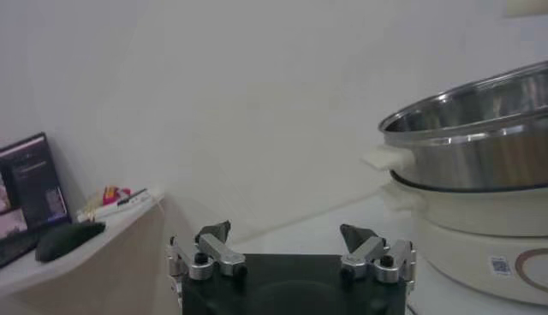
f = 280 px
Q: Report the depth value at the spot at pixel <300, 20>.
[A] 65.3 cm
[B] 299.2 cm
[C] 139.7 cm
[D] 30.5 cm
A: [A] 65.3 cm
Q: Would the spot at pixel <505, 246> be more than 20 cm from the camera in this shot?
[A] Yes
[B] No
A: [A] Yes
Q: What distance is the spot at pixel <237, 109> from the camera at?
[A] 69.9 cm
[B] 44.7 cm
[C] 28.6 cm
A: [A] 69.9 cm
